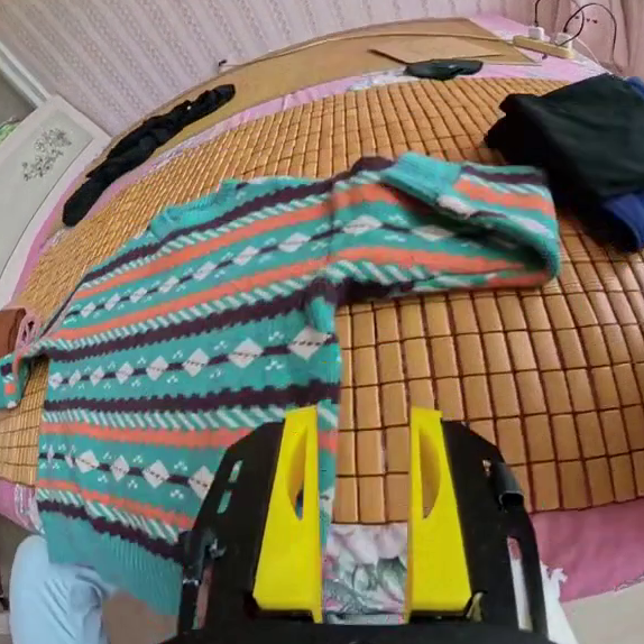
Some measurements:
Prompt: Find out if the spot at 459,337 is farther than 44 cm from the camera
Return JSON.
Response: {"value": false}

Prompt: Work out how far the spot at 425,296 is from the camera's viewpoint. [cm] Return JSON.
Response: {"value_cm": 34}

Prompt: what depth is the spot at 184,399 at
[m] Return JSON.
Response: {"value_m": 0.38}

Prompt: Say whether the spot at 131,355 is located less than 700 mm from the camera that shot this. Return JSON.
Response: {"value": true}

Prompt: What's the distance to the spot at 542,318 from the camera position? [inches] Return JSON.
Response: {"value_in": 11}

